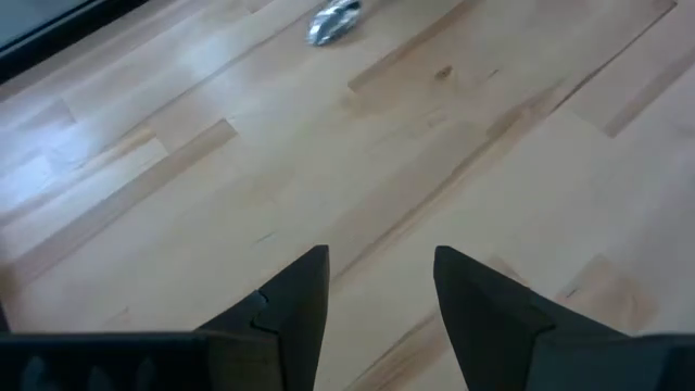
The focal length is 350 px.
What is the current distance between the fingertips and the silver spoon bowl located at 333,22, in centimeters? Roughly is fine. Digits only.
27
